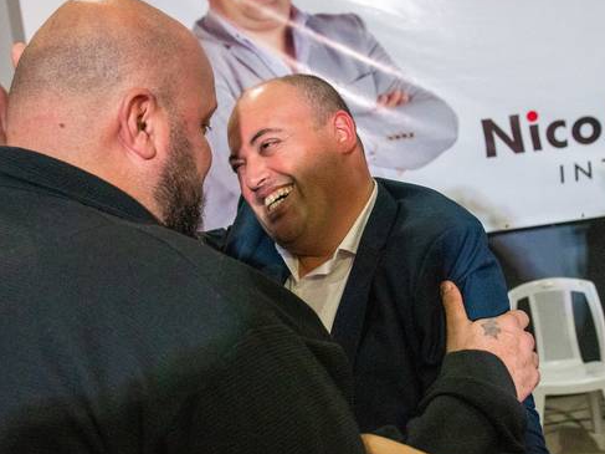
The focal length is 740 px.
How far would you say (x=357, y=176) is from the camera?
5.43ft

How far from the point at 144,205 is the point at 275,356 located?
28 cm

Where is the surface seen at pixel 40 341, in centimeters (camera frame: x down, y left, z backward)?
(11, 24, -69)

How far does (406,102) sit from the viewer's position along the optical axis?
3.36 m

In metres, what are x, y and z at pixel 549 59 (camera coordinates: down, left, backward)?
(-0.76, -1.12, -3.32)

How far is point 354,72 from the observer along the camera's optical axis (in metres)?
3.37

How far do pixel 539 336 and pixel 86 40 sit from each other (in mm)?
3403

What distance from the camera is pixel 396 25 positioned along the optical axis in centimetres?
335

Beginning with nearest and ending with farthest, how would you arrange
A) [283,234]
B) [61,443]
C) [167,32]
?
[61,443] < [167,32] < [283,234]

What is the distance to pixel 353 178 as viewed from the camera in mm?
1653

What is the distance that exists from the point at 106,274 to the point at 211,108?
370mm

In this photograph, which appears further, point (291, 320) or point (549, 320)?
point (549, 320)

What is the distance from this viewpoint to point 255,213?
5.56ft

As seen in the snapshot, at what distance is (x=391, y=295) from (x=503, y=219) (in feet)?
7.19

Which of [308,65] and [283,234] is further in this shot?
[308,65]

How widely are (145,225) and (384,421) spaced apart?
70 cm

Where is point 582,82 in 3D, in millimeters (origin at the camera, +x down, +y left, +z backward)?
(-654, -1270, -3340)

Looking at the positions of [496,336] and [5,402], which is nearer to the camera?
[5,402]

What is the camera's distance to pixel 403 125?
11.1 feet

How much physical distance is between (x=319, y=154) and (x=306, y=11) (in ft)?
6.18

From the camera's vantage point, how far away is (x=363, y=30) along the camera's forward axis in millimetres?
3348

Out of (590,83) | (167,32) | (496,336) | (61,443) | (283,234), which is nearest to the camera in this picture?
(61,443)

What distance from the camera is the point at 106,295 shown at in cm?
70
